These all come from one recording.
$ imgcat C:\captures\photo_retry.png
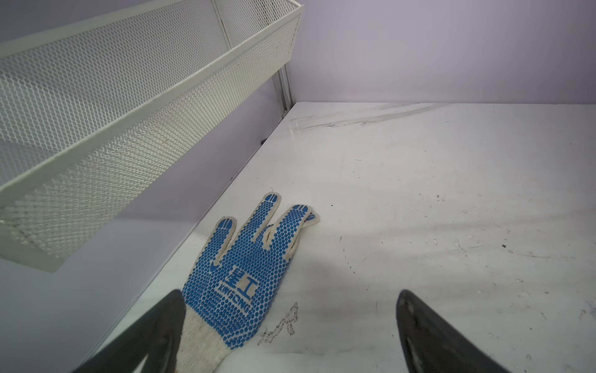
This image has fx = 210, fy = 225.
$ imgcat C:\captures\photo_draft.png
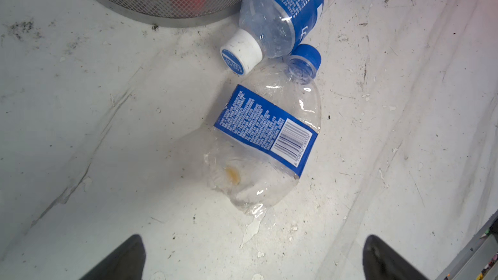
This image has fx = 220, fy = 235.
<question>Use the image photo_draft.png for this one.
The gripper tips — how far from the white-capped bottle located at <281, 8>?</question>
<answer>15.3cm.</answer>
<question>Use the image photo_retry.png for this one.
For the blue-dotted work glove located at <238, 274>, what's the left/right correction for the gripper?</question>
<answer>6.0cm to the left.</answer>
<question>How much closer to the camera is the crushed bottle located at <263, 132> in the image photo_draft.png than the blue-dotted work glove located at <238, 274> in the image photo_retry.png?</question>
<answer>5.4cm.</answer>
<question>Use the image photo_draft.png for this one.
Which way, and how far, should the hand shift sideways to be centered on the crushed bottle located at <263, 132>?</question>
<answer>0.8cm to the right.</answer>
